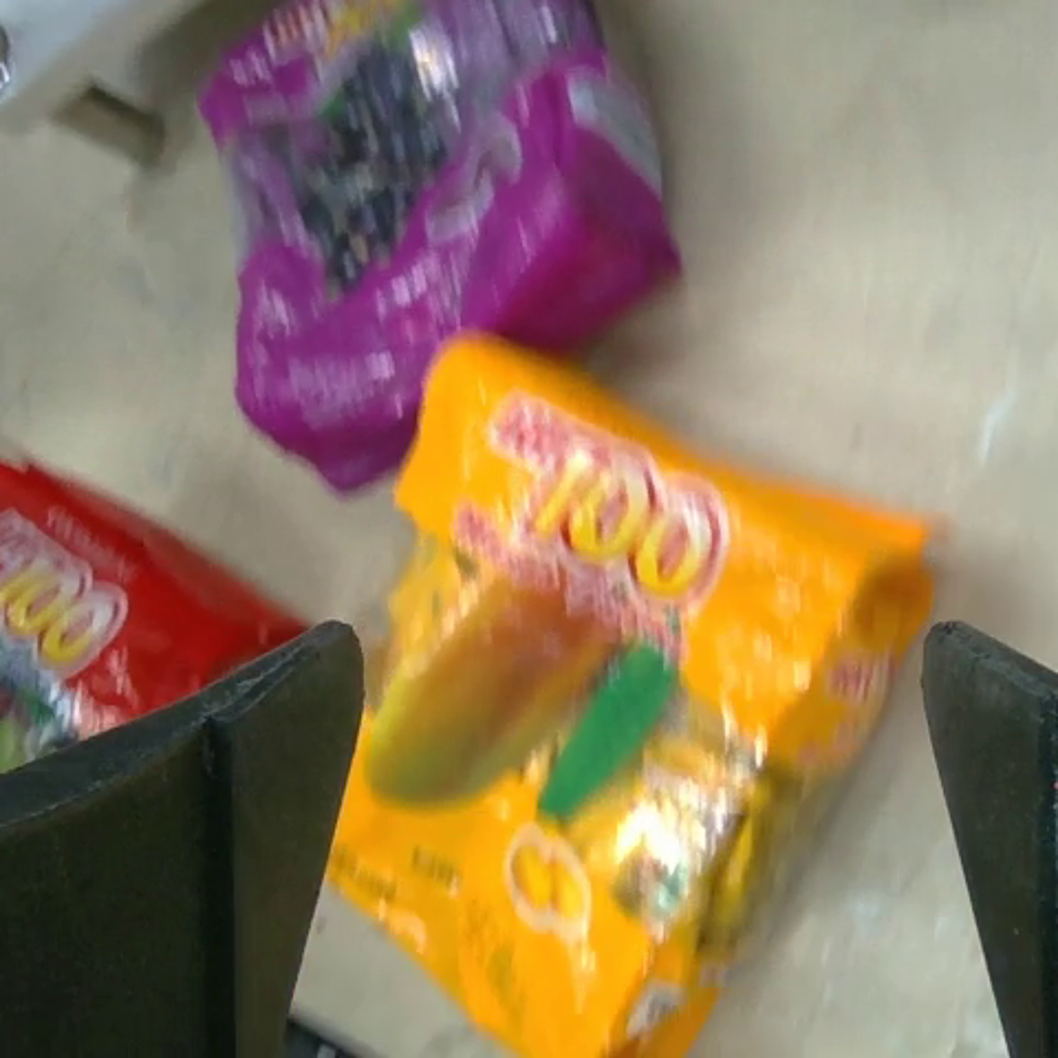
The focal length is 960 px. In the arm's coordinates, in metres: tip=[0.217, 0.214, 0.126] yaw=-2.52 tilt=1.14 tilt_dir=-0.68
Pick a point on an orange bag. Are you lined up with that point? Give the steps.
Orange bag: at (657, 611)
Going straight down, the gripper lands at: (774, 657)
Offset right in the picture ≈ -0.028 m
Offset up in the picture ≈ 0.011 m
Picture right, in the arm's axes = (cos(yaw), sin(yaw)) = (cos(-2.52), sin(-2.52)) = (-0.813, -0.582)
Picture up, in the arm's axes = (-sin(yaw), cos(yaw)) = (0.582, -0.813)
Move = offset right · picture right + offset up · picture up = -0.028 · (-0.813, -0.582) + 0.011 · (0.582, -0.813) = (0.029, 0.007) m
New position = tip + move = (0.217, 0.214) + (0.029, 0.007) = (0.246, 0.221) m
Length of the move = √(0.029² + 0.007²) = 0.030 m
Lined up (within 0.02 m)? 0.030 ≥ 0.02, so no
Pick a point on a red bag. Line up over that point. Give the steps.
Red bag: at (60, 618)
Going straight down, the gripper lands at: (774, 657)
Offset right in the picture ≈ -0.234 m
Offset up in the picture ≈ 0.017 m
Picture right, in the arm's axes = (cos(yaw), sin(yaw)) = (cos(-2.52), sin(-2.52)) = (-0.813, -0.582)
Picture up, in the arm's axes = (-sin(yaw), cos(yaw)) = (0.582, -0.813)
Move = offset right · picture right + offset up · picture up = -0.234 · (-0.813, -0.582) + 0.017 · (0.582, -0.813) = (0.200, 0.122) m
New position = tip + move = (0.217, 0.214) + (0.200, 0.122) = (0.417, 0.336) m
Length of the move = √(0.200² + 0.122²) = 0.234 m
Lined up before moving (within 0.02 m)? 0.234 ≥ 0.02, so no
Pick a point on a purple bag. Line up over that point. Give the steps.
Purple bag: at (430, 126)
Going straight down, the gripper lands at: (774, 657)
Offset right in the picture ≈ -0.110 m
Offset up in the picture ≈ 0.160 m
Picture right, in the arm's axes = (cos(yaw), sin(yaw)) = (cos(-2.52), sin(-2.52)) = (-0.813, -0.582)
Picture up, in the arm's axes = (-sin(yaw), cos(yaw)) = (0.582, -0.813)
Move = offset right · picture right + offset up · picture up = -0.110 · (-0.813, -0.582) + 0.160 · (0.582, -0.813) = (0.183, -0.066) m
New position = tip + move = (0.217, 0.214) + (0.183, -0.066) = (0.400, 0.148) m
Length of the move = √(0.183² + (-0.066)²) = 0.195 m
Lined up before moving (within 0.02 m)? 0.195 ≥ 0.02, so no
